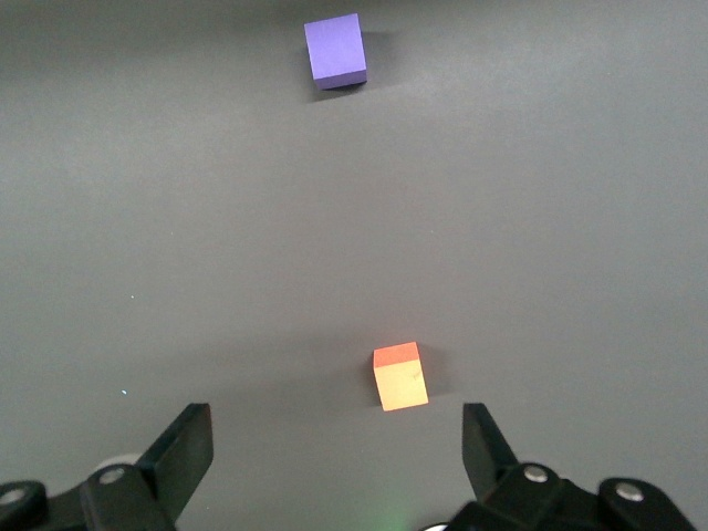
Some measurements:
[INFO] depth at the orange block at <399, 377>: 557 mm.
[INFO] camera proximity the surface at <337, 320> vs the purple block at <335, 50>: The purple block at <335, 50>.
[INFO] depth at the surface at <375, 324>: 603 mm.
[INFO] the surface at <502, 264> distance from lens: 578 mm.
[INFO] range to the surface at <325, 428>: 641 mm.
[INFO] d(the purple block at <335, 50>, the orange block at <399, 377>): 404 mm.
